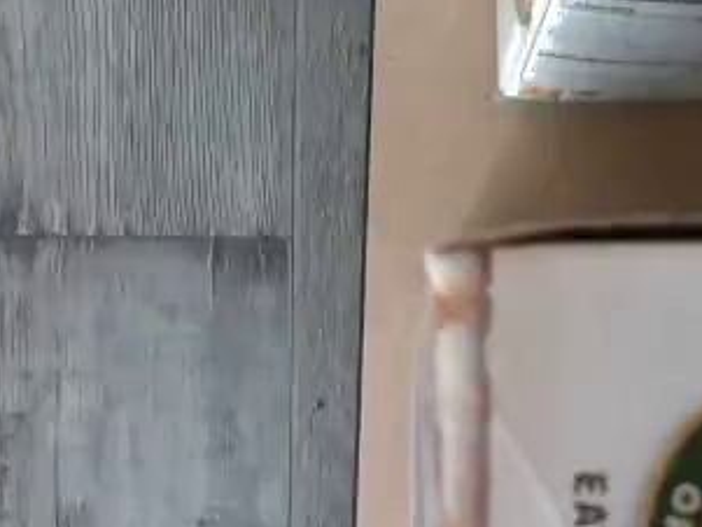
### camera to the point at (332, 308) distance pls
Answer in cm. Number only.
39.6

### distance camera the point at (292, 103)
Answer in cm. Number only.
40.1

### Need depth of the point at (388, 52) from the camera. Answer in cm. Number only.
31.9

### From the camera, how far is the point at (47, 106)? Answer in cm. Number only.
40.7

